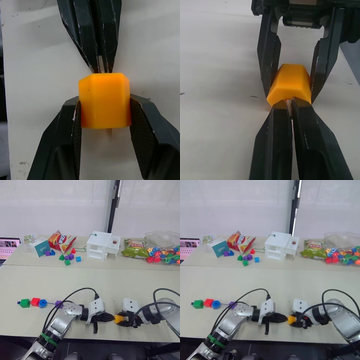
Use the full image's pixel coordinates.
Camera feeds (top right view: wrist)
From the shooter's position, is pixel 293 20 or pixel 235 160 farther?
pixel 293 20

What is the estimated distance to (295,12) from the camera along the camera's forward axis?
118 millimetres

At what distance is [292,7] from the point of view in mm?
112

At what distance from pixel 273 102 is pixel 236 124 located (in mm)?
31

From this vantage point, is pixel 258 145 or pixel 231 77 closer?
pixel 258 145

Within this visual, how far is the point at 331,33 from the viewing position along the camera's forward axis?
10.4cm

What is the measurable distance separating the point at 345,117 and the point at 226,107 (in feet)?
0.319

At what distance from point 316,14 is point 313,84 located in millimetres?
59

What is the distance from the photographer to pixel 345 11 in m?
0.104

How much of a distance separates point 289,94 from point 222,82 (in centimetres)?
7.3

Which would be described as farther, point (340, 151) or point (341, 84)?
point (341, 84)

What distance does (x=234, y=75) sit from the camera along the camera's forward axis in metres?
0.150

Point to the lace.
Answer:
(287, 101)

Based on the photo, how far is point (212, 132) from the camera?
105 mm

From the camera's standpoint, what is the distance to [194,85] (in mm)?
140

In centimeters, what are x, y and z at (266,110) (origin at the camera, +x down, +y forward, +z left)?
(1.7, 11.8, 0.3)

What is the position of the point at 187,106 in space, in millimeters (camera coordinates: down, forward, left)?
(13, 122, 66)

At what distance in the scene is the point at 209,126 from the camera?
0.108 meters
